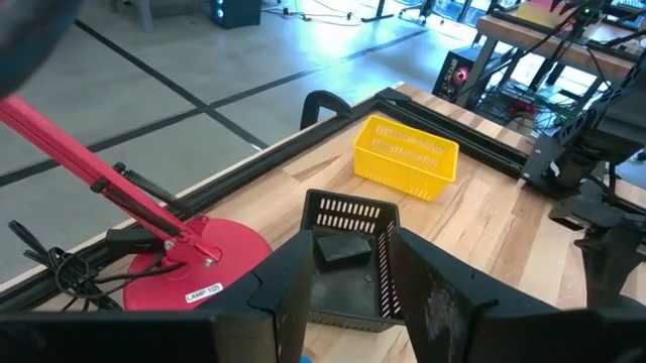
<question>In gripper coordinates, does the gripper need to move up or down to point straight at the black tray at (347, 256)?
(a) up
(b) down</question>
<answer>(b)</answer>
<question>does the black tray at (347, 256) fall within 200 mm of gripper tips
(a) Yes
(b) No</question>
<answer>(b)</answer>
